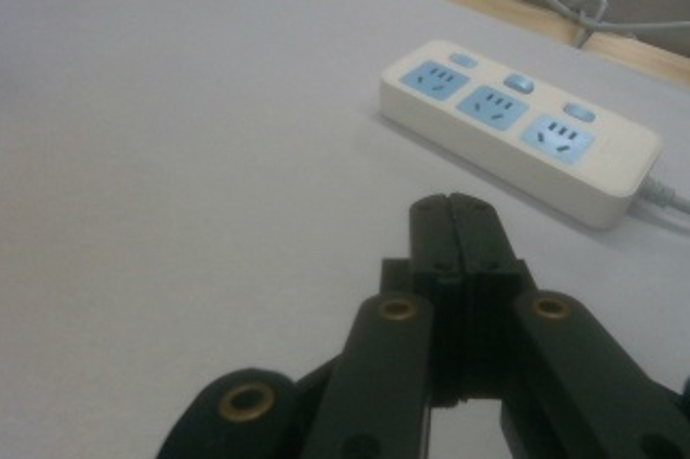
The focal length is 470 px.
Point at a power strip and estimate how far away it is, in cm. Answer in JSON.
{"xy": [562, 149], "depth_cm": 25.6}
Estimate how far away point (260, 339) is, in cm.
20.1
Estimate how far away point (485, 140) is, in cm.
26.6
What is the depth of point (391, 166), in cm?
28.1
